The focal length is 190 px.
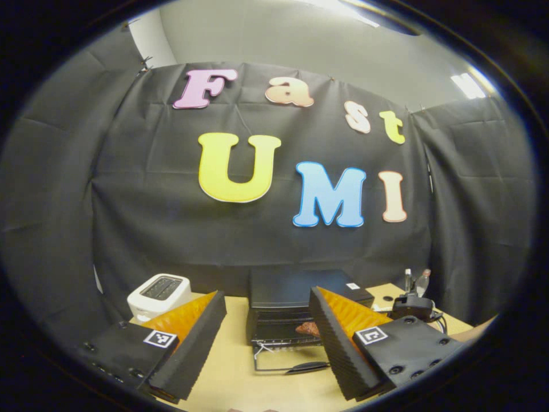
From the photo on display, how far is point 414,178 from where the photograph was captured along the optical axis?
912 mm

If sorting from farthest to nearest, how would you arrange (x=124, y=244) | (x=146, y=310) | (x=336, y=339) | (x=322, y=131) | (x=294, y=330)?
(x=322, y=131) → (x=124, y=244) → (x=294, y=330) → (x=146, y=310) → (x=336, y=339)

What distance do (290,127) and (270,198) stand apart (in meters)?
0.38

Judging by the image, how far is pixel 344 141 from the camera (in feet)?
2.67

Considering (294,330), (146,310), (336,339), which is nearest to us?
(336,339)

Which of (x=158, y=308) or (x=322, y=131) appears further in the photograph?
(x=322, y=131)

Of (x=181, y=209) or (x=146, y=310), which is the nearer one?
(x=146, y=310)

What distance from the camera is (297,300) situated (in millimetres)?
406

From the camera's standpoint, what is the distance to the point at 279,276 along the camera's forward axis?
56.2 cm

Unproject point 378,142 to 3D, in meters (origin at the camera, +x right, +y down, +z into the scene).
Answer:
(0.599, -0.412, 0.863)

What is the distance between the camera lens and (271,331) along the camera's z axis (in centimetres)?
38.8

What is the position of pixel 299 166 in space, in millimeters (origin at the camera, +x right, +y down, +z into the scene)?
(109, -191, 756)

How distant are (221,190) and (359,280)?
835 millimetres

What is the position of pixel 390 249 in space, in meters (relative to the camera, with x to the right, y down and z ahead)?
(0.645, 0.264, 0.840)

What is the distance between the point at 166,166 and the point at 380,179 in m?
1.03

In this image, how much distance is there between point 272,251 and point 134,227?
1.962 ft

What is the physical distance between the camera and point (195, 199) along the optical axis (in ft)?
2.18

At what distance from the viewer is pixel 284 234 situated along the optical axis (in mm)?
744

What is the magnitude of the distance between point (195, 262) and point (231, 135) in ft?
2.01

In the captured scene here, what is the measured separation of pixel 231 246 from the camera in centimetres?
69.4

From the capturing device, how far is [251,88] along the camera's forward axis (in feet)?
2.37

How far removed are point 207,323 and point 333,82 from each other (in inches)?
49.30

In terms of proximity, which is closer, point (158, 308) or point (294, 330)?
point (158, 308)
